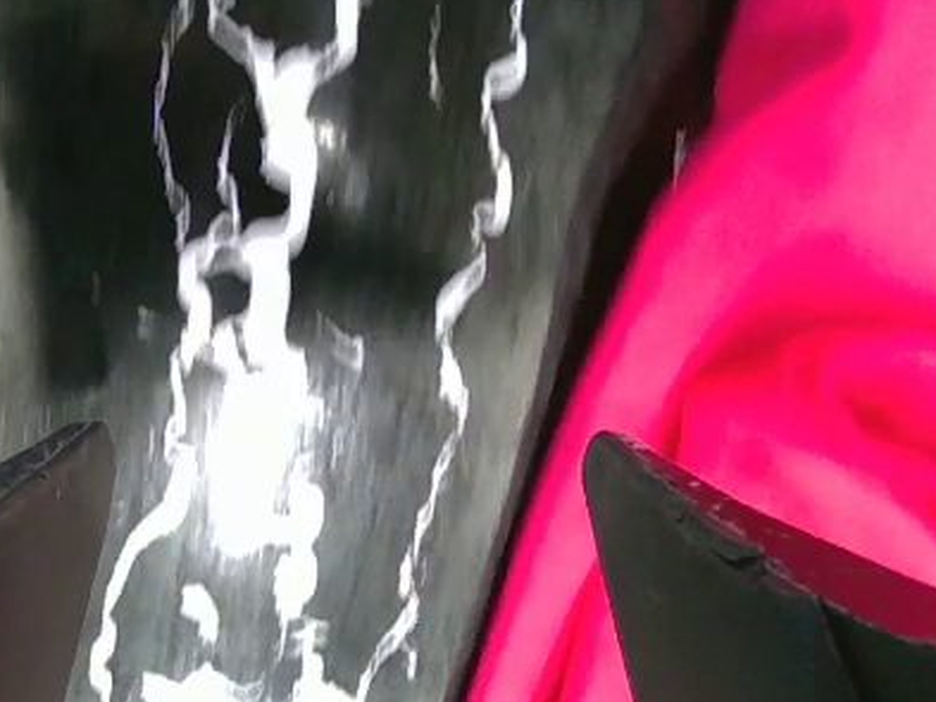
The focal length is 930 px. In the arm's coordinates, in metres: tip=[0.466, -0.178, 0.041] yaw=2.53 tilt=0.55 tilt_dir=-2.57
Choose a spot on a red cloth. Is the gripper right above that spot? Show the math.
Red cloth: at (863, 327)
Going straight down, the gripper lands at: (319, 393)
Offset right in the image: about 0.096 m
Offset up in the image: about 0.015 m
Image right, in the arm's axes = (cos(yaw), sin(yaw)) = (cos(2.53), sin(2.53)) = (-0.819, 0.574)
Image up, in the arm's axes = (-sin(yaw), cos(yaw)) = (-0.574, -0.819)
Move = offset right * image right + offset up * image up = 0.096 * (-0.819, 0.574) + 0.015 * (-0.574, -0.819) = (-0.087, 0.043) m
New position = tip + move = (0.466, -0.178) + (-0.087, 0.043) = (0.379, -0.135) m
Length of the move = sqrt((-0.087)^2 + 0.043^2) = 0.097 m
Lined up (within 0.02 m)? 0.097 >= 0.02, so no
